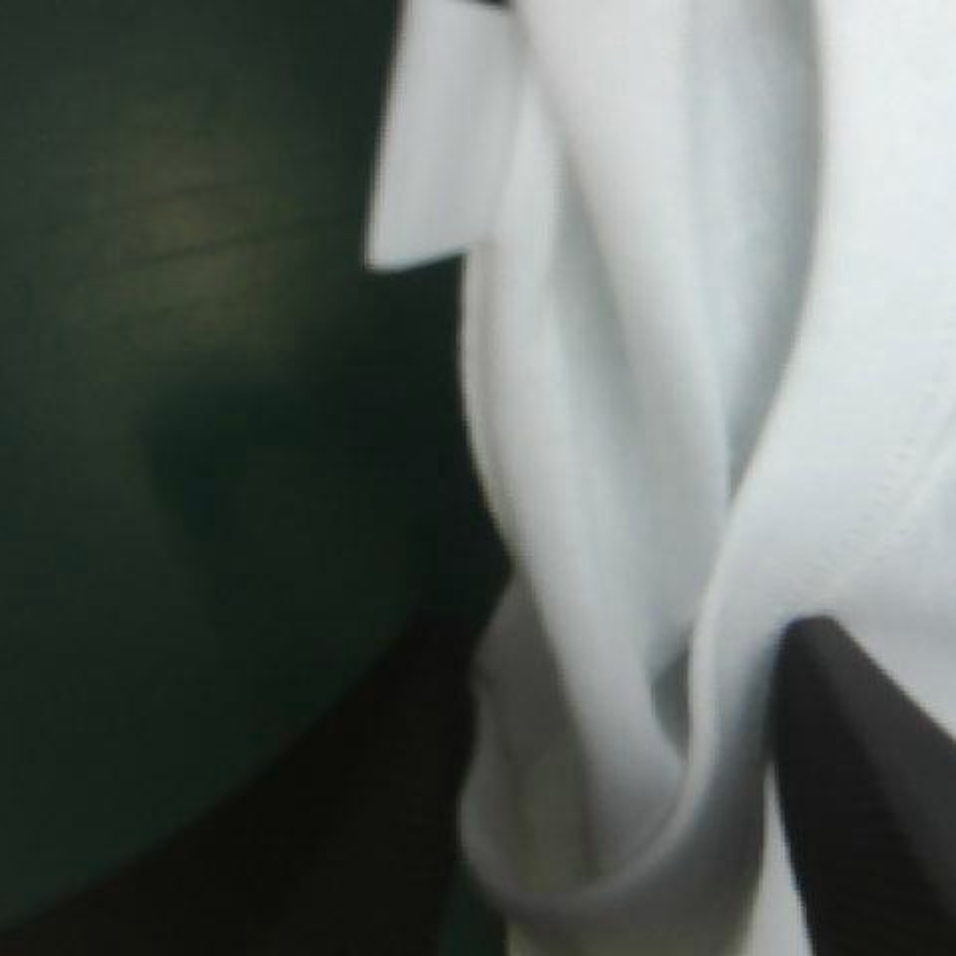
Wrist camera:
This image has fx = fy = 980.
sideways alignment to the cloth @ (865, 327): 0.021 m to the right
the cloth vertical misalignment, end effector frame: 0.048 m up
